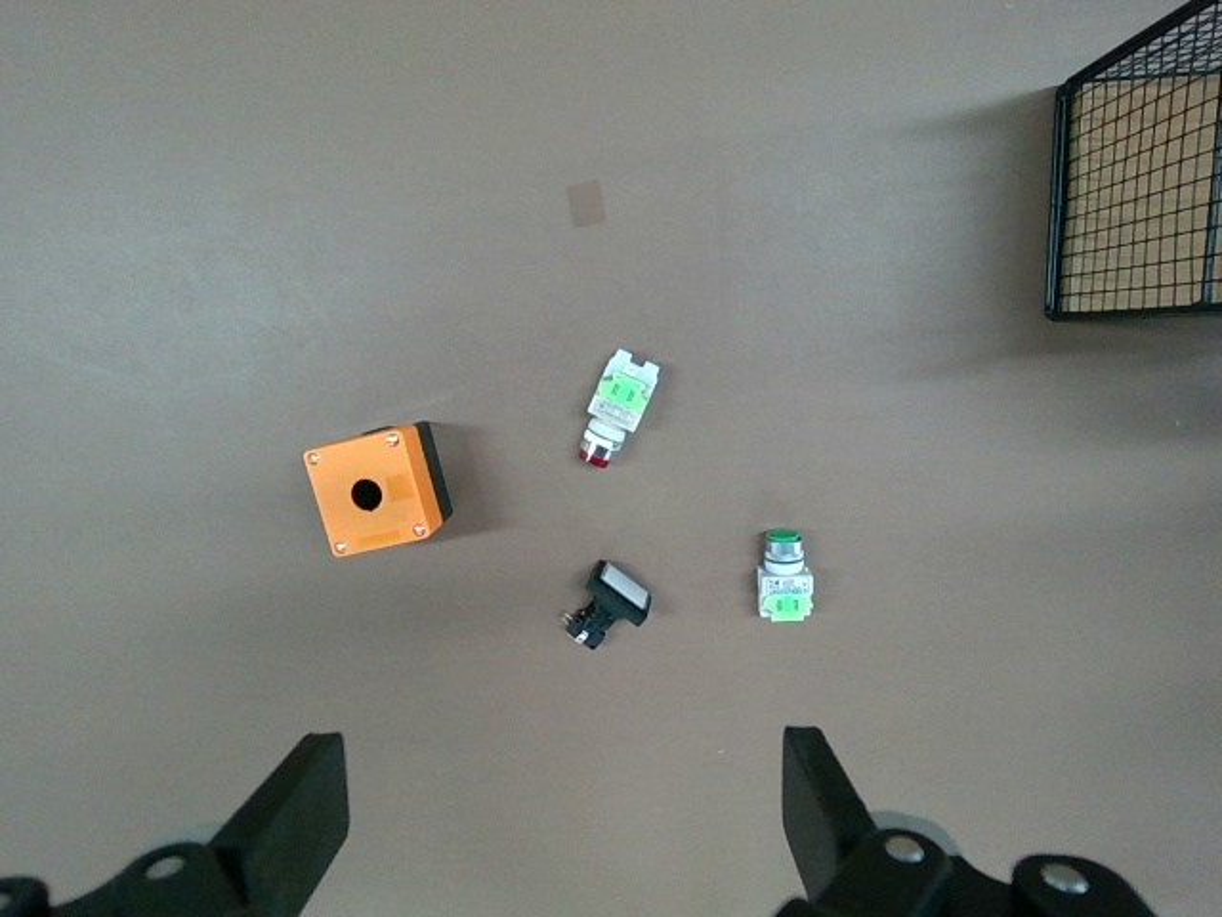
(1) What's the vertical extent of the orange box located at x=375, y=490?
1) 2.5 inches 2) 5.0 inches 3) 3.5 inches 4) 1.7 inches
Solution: 1)
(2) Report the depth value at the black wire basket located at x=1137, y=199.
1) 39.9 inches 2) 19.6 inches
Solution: 2)
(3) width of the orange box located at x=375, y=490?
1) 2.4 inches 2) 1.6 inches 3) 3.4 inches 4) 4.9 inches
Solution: 3)
